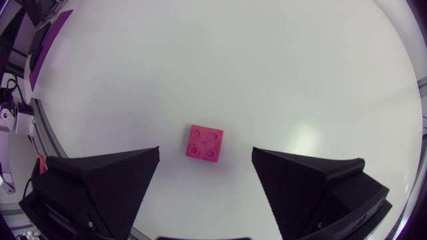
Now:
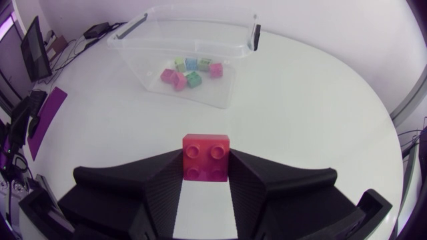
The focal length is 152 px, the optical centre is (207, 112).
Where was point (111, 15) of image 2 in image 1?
out of view
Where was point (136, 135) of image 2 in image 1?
[152, 5]
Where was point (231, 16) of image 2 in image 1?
out of view
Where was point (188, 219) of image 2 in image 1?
[220, 99]
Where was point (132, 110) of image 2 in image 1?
out of view
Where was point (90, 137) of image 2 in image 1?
[94, 28]
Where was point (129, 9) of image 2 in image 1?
out of view
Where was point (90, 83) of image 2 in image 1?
out of view
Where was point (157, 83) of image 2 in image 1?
out of view
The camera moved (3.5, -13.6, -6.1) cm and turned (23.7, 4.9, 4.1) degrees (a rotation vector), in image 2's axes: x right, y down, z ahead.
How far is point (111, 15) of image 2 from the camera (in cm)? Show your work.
Same point in image 1: out of view, so can't triangulate
Estimated depth ≈ 70.6 cm
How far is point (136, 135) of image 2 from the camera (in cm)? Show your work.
Same point in image 1: (152, 5)
Lens distortion: too large to triangulate
Estimated depth ≈ 31.8 cm
